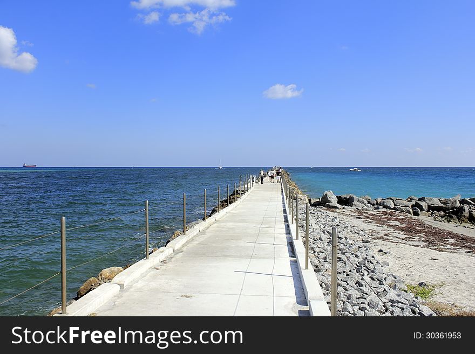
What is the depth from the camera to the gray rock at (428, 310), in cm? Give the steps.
Opposite edges: (418, 308), (436, 314)
Physical size parallel to the image plane ≈ 33.1 cm
Size in the image = sqrt((436 - 418)^2 + (314 - 308)^2) = 19 px
Focal length ≈ 370 px
Distance from the camera = focal length * physical size / size in the image = 370 * 33.1 / 19 = 644.6 cm
